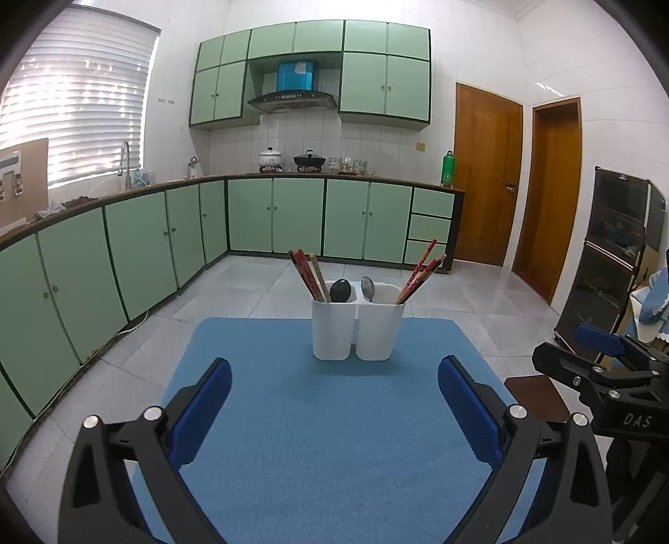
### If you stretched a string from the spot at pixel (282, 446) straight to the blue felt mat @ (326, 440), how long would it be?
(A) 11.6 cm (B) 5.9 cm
B

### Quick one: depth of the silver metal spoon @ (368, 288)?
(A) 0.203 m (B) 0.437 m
B

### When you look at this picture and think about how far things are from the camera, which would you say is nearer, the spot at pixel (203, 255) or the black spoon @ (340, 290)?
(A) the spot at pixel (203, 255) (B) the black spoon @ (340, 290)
B

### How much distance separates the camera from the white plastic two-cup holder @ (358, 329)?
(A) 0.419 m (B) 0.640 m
A

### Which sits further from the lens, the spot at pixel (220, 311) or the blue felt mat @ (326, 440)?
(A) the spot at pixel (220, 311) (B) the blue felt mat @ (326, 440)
A

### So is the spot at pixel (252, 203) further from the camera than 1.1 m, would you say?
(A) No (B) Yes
B

